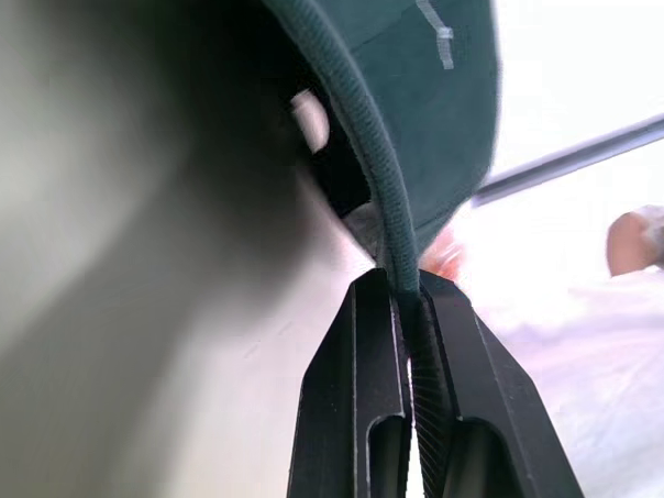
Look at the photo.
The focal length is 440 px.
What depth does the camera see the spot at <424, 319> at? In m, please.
0.073 m
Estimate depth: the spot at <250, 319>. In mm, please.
130 mm
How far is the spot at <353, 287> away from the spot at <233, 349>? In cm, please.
5.9 cm
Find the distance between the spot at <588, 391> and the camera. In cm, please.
45.1 cm
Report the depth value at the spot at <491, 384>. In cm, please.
6.2 cm
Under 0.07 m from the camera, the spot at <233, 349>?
no
